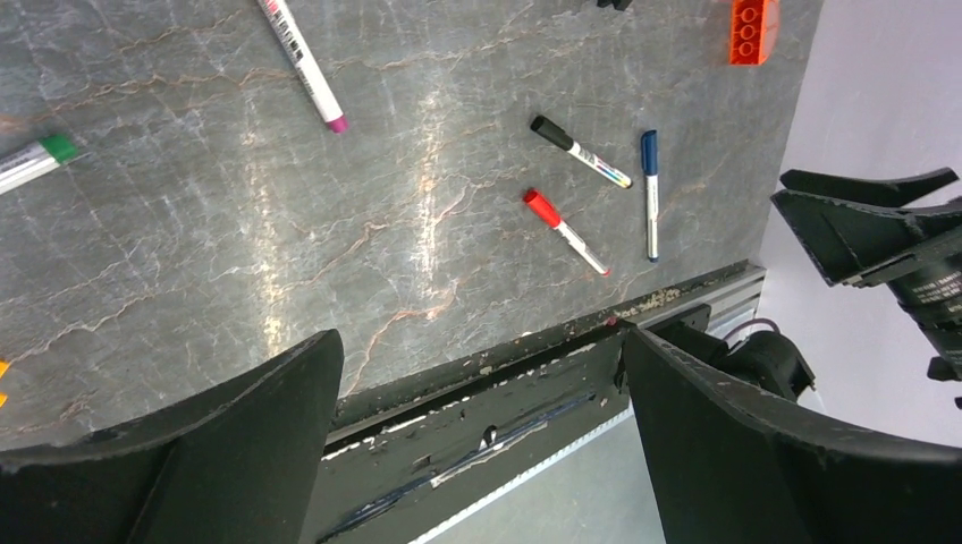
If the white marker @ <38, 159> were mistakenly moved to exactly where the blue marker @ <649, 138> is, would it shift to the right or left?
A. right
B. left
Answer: A.
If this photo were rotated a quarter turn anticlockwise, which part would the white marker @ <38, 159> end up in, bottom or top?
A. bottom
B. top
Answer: A.
